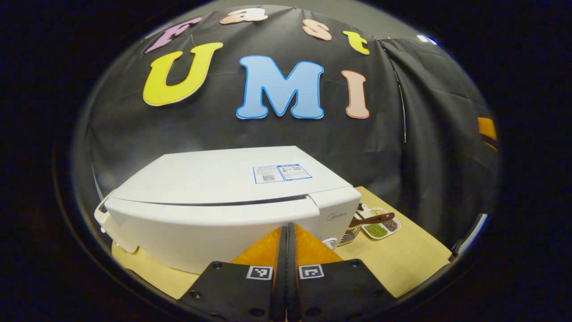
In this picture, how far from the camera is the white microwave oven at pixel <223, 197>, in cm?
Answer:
16.5 cm
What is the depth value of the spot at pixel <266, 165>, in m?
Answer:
0.269 m
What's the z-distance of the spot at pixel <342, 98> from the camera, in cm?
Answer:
58.4 cm
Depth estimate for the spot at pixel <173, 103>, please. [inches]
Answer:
14.4 in
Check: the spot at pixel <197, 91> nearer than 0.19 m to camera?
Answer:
no
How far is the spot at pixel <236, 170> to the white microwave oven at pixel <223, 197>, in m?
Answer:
0.087 m
